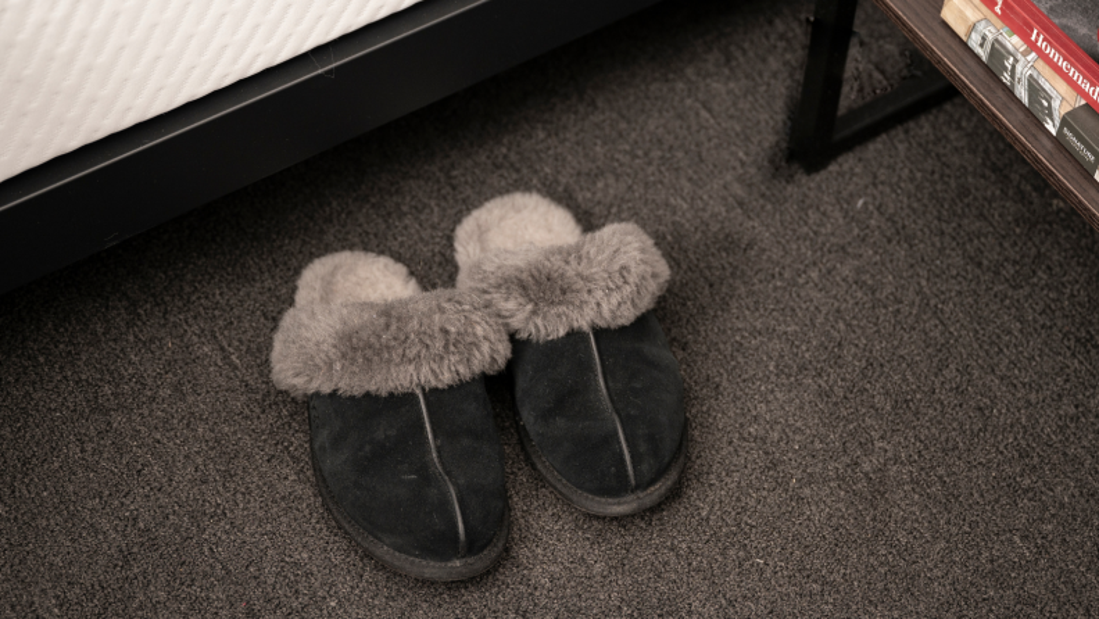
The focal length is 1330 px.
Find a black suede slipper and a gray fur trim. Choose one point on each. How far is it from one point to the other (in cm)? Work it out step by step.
Black suede slipper: pixel (398, 412), depth ≈ 88.0 cm
Gray fur trim: pixel (387, 346), depth ≈ 87.5 cm
Gap in the image plane ≈ 4.5 cm
Depth gap = 88.0 − 87.5 = 0.5 cm
Total distance = √(gap in the image plane² + depth gap²) = √(4.5² + 0.5²) = 4.5 cm
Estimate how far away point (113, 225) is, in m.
0.89
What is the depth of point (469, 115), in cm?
108.1
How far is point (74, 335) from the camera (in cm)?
98.2
